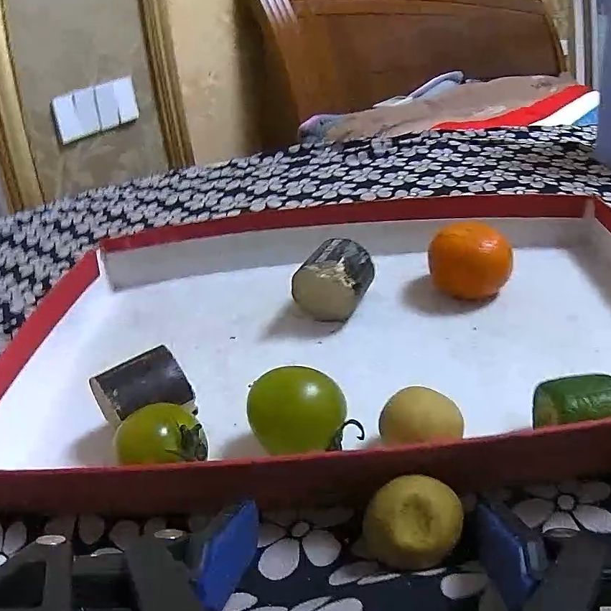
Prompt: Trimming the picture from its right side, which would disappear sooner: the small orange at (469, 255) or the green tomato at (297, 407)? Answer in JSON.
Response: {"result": "the small orange"}

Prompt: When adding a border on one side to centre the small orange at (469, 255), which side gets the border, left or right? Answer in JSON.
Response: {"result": "right"}

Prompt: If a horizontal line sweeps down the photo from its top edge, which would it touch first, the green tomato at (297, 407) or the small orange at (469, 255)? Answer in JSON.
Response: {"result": "the small orange"}

